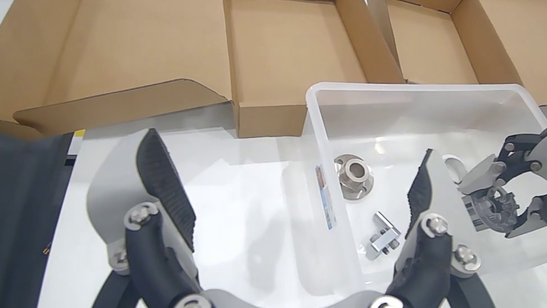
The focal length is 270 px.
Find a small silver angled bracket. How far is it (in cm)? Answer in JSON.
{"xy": [384, 235], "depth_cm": 29.2}
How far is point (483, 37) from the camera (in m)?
0.451
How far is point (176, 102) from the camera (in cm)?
26.3
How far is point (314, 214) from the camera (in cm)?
30.3
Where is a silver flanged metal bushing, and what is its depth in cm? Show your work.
Location: (354, 175)
Edges: (350, 154), (361, 199)
Size in pixels = √((361 - 350)² + (199 - 154)²) = 46 px
Physical size ≈ 5.4 cm
Distance from the camera = focal length · physical size / size in pixels = 270 · 5.4 / 46 = 31.7 cm
